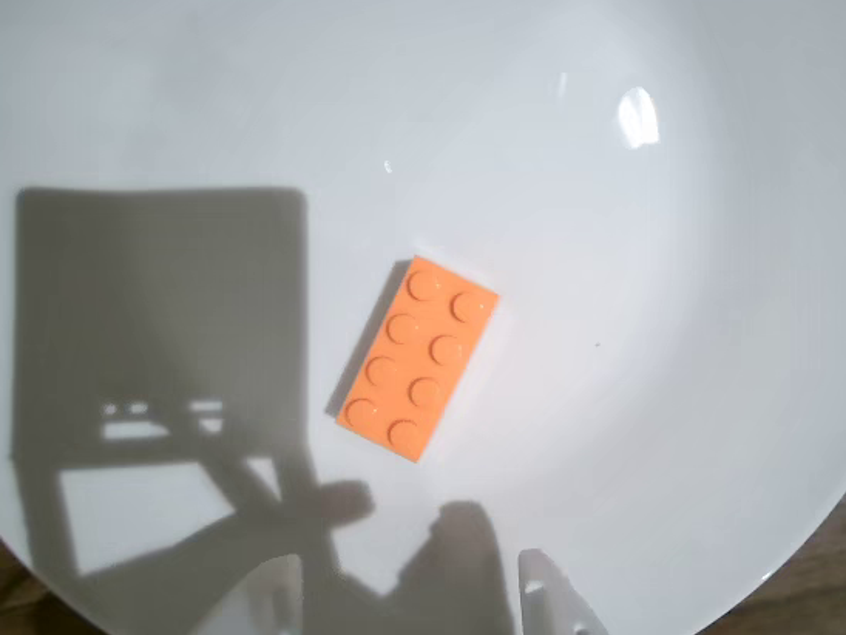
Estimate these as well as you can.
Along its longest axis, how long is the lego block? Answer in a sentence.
From one end to the other, the lego block is roughly 37 mm.
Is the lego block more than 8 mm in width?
yes
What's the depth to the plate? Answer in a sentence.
Looking through the camera, the plate is about 108 mm away.
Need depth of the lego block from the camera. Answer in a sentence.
The camera sees the lego block at a depth of 107 mm.
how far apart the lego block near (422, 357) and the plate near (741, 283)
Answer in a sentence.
In the real scene, the lego block and the plate are separated by 66 mm, point to point.
